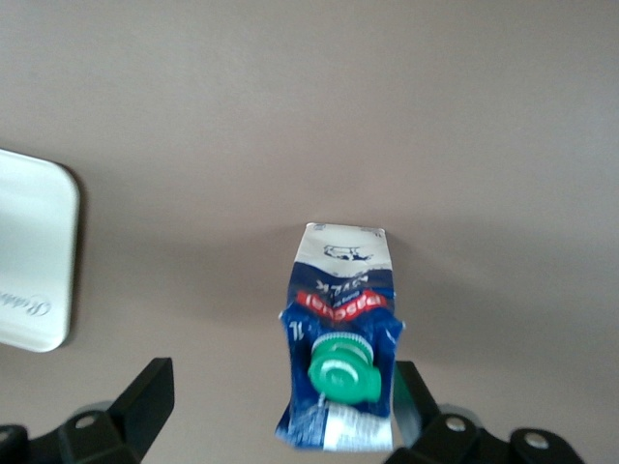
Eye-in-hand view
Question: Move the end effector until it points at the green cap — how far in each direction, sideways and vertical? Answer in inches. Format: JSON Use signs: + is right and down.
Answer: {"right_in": 1.0, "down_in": 0.0}

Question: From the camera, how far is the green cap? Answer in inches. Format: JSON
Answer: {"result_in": 6.4}

